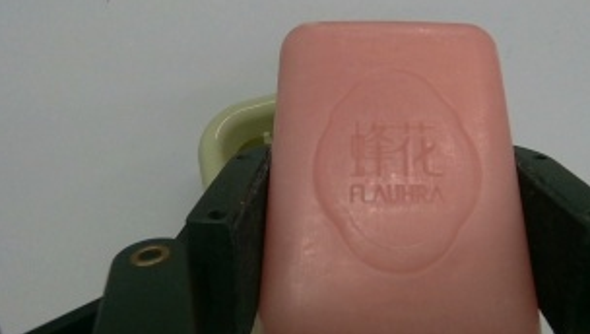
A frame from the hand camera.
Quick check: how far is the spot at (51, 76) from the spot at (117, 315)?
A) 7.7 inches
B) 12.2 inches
A
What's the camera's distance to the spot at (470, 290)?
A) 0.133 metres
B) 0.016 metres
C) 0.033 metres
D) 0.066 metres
D
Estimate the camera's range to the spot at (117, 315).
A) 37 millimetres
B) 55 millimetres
B
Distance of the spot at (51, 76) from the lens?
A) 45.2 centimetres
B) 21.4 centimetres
B
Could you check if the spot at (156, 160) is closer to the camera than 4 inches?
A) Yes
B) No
B
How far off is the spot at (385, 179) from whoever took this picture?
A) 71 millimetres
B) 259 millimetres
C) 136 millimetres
A
